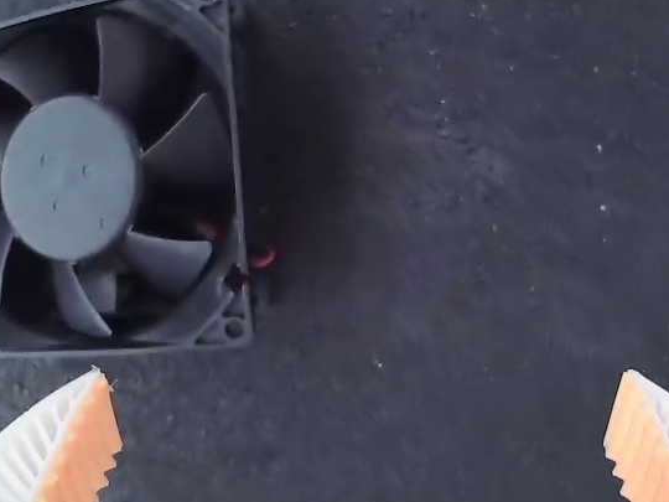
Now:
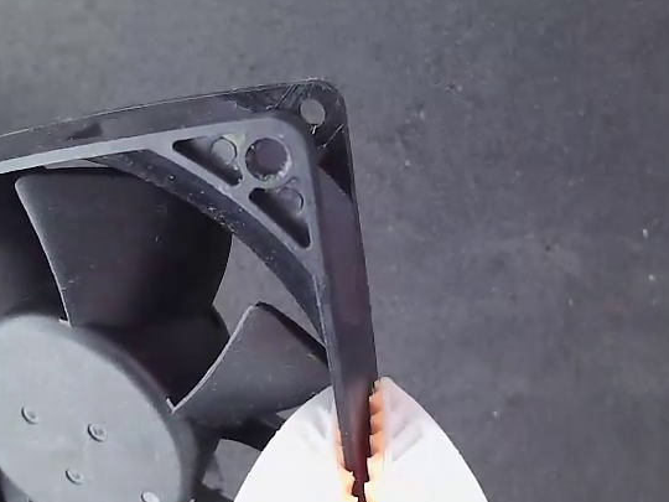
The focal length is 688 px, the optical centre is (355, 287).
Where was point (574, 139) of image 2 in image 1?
[517, 17]
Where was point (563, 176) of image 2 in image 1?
[498, 60]
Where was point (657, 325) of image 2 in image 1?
[602, 267]
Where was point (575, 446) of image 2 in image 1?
[482, 413]
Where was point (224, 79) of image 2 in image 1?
out of view
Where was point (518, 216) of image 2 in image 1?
[433, 103]
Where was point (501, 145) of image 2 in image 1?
[420, 12]
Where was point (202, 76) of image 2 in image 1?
out of view
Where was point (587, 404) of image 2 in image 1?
[503, 360]
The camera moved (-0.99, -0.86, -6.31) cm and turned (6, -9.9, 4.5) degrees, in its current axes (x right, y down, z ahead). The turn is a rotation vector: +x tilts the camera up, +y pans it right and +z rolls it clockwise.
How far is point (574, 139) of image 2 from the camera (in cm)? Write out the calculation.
Same point in image 1: (517, 17)
Lens distortion: too large to triangulate
Estimated depth ≈ 23.5 cm
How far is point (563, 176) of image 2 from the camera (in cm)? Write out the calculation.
Same point in image 1: (498, 60)
Lens distortion: too large to triangulate
Estimated depth ≈ 23.8 cm
